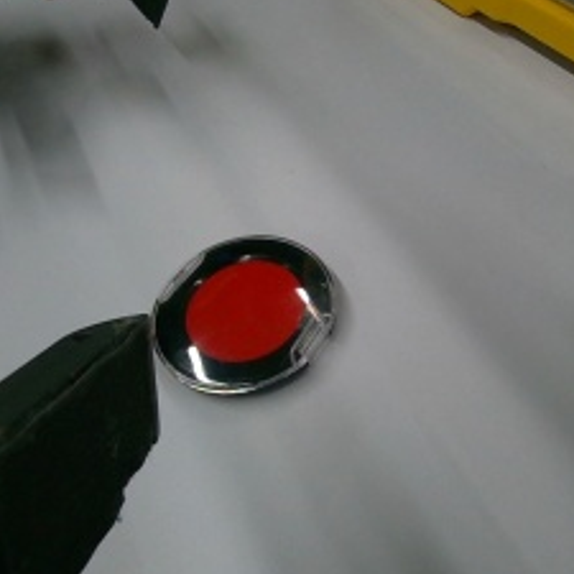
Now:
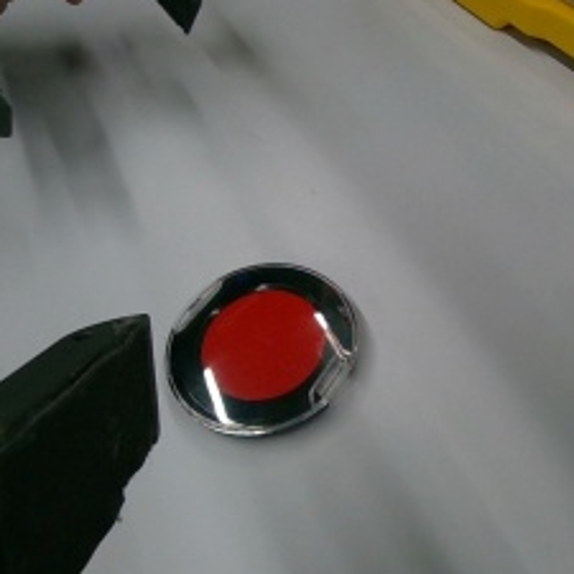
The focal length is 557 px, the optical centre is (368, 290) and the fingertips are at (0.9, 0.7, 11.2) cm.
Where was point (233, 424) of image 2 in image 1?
[215, 383]
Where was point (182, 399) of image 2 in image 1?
[168, 362]
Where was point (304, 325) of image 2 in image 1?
[286, 292]
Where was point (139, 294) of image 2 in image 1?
[120, 271]
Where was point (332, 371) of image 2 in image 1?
[311, 331]
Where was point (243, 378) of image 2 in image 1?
[226, 342]
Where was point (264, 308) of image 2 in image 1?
[246, 277]
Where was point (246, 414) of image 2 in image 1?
[228, 374]
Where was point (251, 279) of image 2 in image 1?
[234, 250]
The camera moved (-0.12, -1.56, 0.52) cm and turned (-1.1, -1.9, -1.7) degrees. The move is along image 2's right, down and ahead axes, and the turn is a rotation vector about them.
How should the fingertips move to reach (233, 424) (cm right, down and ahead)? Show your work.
Same point in image 1: (215, 383)
Lens distortion: small
With the camera's turn undone = (215, 383) rotated by (1.1, 1.9, 1.7) degrees = (233, 367)
Parallax in y = 367 − 424 = -57 px
Pixels from centre = 367 − 290 = 77 px
Depth = (focal length × move down − pixels from centre × move ahead) ÷ parallax = (557 × (-1.56) − 77 × 0.52) ÷ (-57) = (-868.92 − 40.04) ÷ (-57) = -908.96 ÷ (-57) = 15.9 cm
Right of the camera = (x − centre x) × depth ÷ focal length = (233 − 368) × 15.9 ÷ 557 = -3.9 cm
Down from the camera = (y − centre y) × depth ÷ focal length = (424 − 290) × 15.9 ÷ 557 = 3.8 cm
From the fingertips = (right, down, depth) − fingertips = (-3.9, 3.8, 15.9) − (0.9, 0.7, 11.2) = (-4.8, 3.1, 4.7) cm
If I closed now, would that point be between the fingertips? no
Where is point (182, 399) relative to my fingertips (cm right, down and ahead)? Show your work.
Same point in image 1: (168, 362)
Lens distortion: small
With the camera's turn undone = (168, 362) rotated by (1.1, 1.9, 1.7) degrees = (187, 345)
Parallax in y = 345 − 399 = -54 px
Pixels from centre = 345 − 290 = 55 px
Depth = (focal length × move down − pixels from centre × move ahead) ÷ parallax = (557 × (-1.56) − 55 × 0.52) ÷ (-54) = (-868.92 − 28.6) ÷ (-54) = -897.52 ÷ (-54) = 16.6 cm
Right of the camera = (x − centre x) × depth ÷ focal length = (182 − 368) × 16.6 ÷ 557 = -5.5 cm
Down from the camera = (y − centre y) × depth ÷ focal length = (399 − 290) × 16.6 ÷ 557 = 3.2 cm
From the fingertips = (right, down, depth) − fingertips = (-5.5, 3.2, 16.6) − (0.9, 0.7, 11.2) = (-6.4, 2.5, 5.4) cm
If I closed now, would that point be between the fingertips? no
